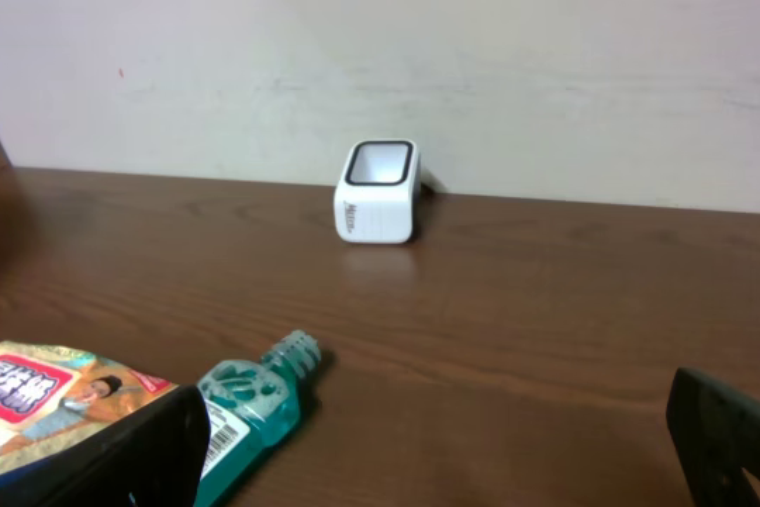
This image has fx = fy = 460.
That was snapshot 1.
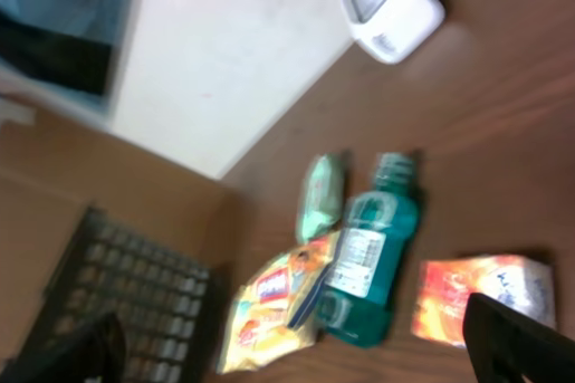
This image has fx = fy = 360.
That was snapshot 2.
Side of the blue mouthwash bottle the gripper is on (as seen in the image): left
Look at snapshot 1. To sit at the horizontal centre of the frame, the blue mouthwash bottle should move right.
